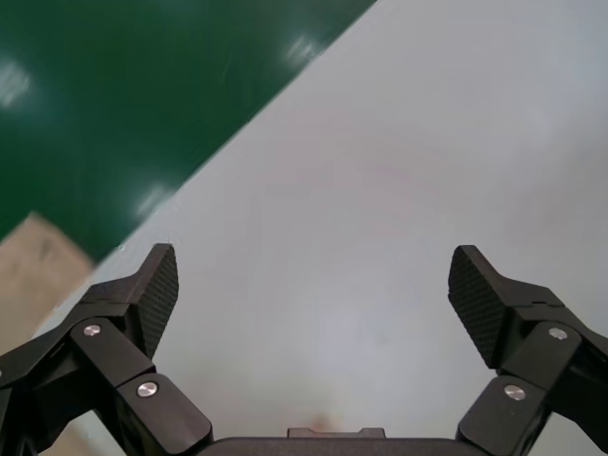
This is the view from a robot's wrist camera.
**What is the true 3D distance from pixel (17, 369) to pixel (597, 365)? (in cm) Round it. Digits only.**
13

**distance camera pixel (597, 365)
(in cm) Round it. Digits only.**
10

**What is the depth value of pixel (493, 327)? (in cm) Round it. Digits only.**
13

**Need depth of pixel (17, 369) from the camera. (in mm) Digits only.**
91

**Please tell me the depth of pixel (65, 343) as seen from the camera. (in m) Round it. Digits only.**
0.10

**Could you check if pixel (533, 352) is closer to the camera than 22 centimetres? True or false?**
true

